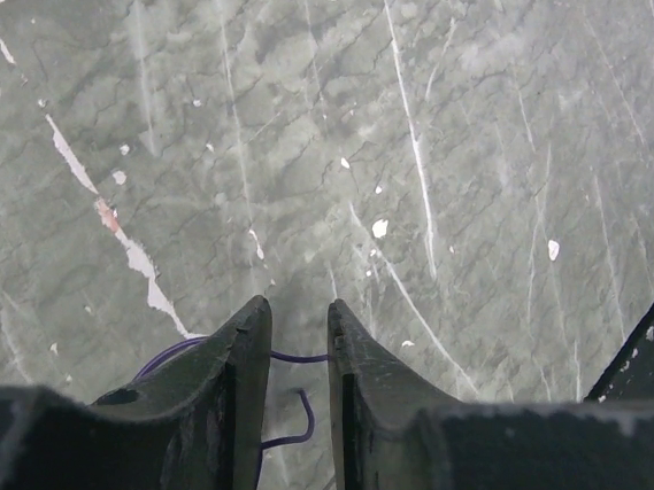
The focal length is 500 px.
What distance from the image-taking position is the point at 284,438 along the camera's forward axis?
0.542 ft

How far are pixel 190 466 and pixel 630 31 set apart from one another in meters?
0.362

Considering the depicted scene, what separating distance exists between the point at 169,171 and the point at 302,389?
0.085 meters

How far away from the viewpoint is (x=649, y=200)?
0.300m

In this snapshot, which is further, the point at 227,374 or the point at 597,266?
the point at 597,266

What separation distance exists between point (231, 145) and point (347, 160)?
0.152 ft

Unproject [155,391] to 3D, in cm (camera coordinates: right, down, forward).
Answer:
(-2.7, 2.4, 7.8)

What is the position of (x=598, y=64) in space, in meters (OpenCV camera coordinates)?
(0.156, -0.104, 0.288)

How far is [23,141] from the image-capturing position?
0.445 feet

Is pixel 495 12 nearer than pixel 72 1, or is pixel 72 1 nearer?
pixel 72 1

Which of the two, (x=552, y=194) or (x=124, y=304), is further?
(x=552, y=194)

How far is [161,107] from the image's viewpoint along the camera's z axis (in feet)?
0.512

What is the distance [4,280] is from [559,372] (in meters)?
0.234

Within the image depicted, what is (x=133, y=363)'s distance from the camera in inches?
5.67

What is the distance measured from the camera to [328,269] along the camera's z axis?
0.181 metres

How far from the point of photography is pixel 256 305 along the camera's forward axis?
138mm

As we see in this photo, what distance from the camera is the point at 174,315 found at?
0.497ft
